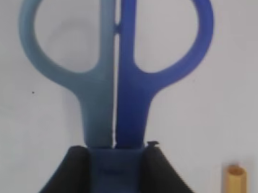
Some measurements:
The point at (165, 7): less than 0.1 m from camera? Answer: no
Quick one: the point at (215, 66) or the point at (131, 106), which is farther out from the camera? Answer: the point at (215, 66)
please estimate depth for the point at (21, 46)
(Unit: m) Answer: ~0.175 m
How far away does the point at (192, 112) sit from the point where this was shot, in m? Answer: ~0.206 m
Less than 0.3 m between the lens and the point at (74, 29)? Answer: yes
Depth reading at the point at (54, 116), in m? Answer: ~0.191 m
